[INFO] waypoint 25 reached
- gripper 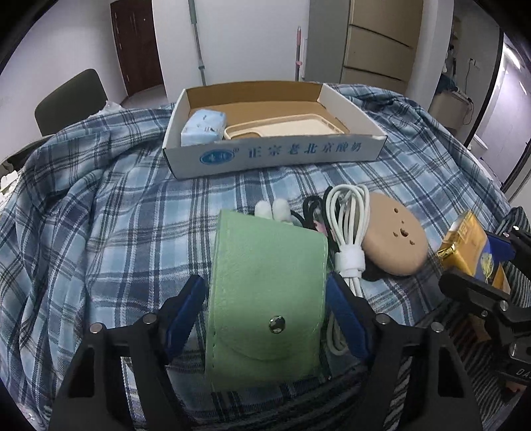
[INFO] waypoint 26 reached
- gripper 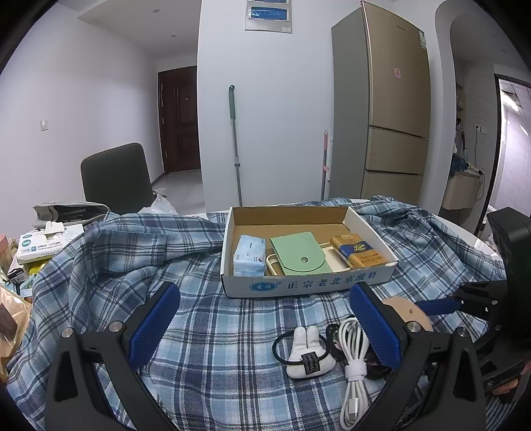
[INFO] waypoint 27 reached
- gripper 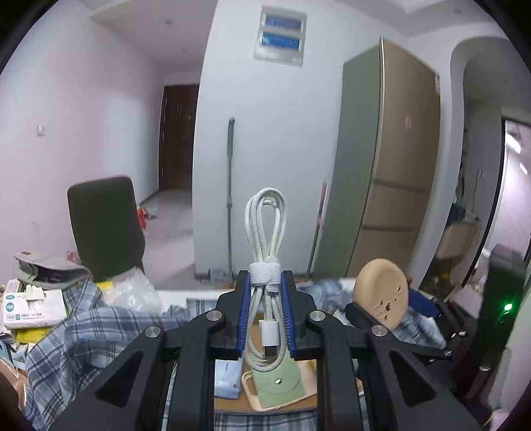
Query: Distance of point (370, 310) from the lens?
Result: approximately 0.152 meters
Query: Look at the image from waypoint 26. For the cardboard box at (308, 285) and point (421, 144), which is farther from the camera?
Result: point (421, 144)
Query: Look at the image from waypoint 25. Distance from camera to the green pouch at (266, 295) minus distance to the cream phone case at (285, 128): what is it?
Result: approximately -0.149 meters
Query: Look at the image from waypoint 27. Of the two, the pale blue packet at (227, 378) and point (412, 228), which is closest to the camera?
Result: the pale blue packet at (227, 378)
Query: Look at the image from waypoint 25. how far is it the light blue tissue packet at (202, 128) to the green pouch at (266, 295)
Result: approximately 0.178 meters
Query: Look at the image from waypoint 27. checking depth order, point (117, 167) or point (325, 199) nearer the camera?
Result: point (325, 199)
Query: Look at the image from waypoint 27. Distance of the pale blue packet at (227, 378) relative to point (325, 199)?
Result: approximately 1.361 meters
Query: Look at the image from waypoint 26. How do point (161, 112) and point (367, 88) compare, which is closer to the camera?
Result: point (367, 88)
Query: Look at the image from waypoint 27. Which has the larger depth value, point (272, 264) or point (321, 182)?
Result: point (321, 182)
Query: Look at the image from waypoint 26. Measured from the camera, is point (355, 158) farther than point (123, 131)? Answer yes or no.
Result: no
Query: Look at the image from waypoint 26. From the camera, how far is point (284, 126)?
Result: approximately 1.283 meters
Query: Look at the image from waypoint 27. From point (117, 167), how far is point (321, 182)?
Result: approximately 2.420 meters
